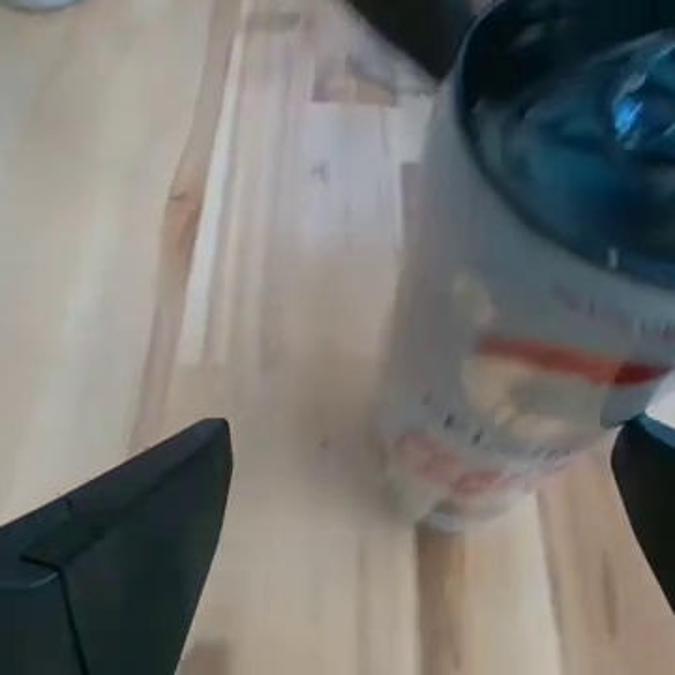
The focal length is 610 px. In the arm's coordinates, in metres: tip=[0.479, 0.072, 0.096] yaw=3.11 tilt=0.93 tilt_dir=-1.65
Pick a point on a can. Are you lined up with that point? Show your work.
Can: at (606, 282)
Spot straight below the gripper: (385, 565)
Error right in the picture ≈ 0.018 m
Error up in the picture ≈ 0.007 m
Picture right, in the arm's axes = (cos(yaw), sin(yaw)) = (cos(3.11), sin(3.11)) = (-1.000, 0.032)
Picture up, in the arm's axes = (-sin(yaw), cos(yaw)) = (-0.032, -1.000)
Move = error right × picture right + error up × picture up = 0.018 × (-1.000, 0.032) + 0.007 × (-0.032, -1.000) = (-0.018, -0.006) m
Target = tip + move = (0.479, 0.072) + (-0.018, -0.006) = (0.461, 0.066) m
Distance to move = √((-0.018)² + (-0.006)²) = 0.019 m
Lined up (within 0.02 m)? 0.019 < 0.02, so yes
